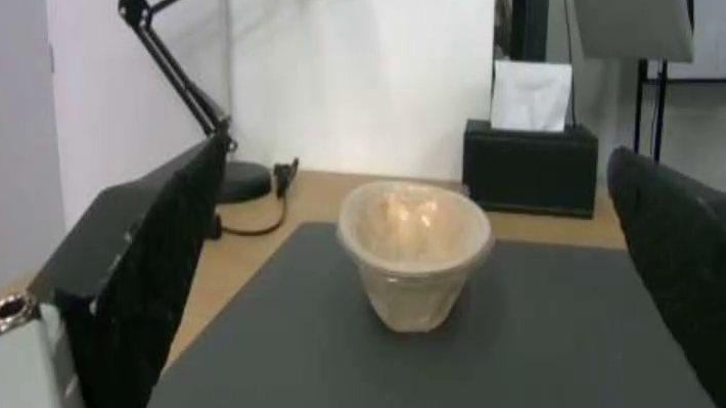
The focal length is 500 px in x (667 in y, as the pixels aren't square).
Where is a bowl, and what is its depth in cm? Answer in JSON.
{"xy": [416, 240], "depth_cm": 56.4}
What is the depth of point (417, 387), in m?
0.40
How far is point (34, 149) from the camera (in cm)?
102.2
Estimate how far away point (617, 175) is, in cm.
12.3
